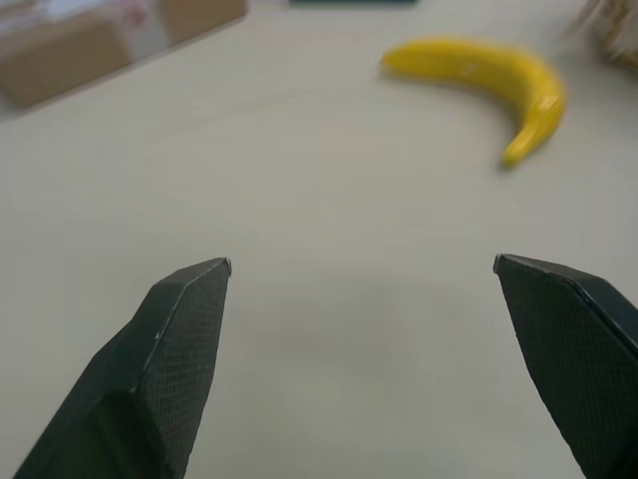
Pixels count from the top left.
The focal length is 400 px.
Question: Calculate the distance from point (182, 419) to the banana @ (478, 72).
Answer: about 27.5 cm

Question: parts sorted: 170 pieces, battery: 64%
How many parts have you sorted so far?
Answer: 170 pieces

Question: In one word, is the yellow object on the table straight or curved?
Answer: Curved

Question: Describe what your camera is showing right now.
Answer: My two dark gripper fingers are open above a pale surface, with a yellow banana, part of a brown cardboard box and a few partly visible objects further back.

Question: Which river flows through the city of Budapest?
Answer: The Danube

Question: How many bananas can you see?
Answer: I can see one banana.

